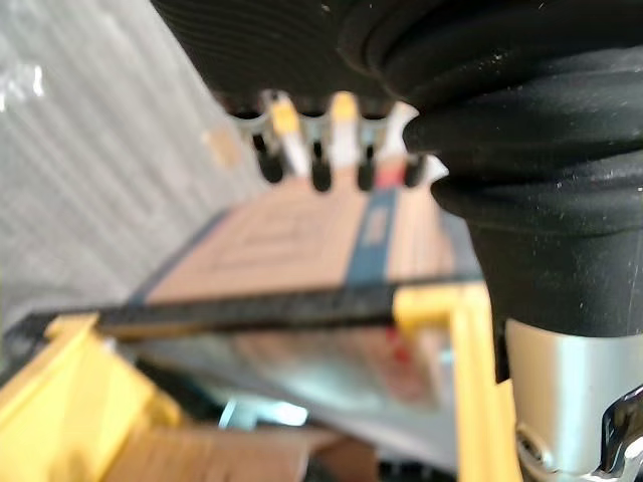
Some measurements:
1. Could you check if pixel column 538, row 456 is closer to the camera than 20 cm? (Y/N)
Y.
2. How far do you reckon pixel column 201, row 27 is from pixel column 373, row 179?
My estimate is 10.2 cm.
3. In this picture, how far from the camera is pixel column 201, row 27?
About 6.8 cm from the camera.
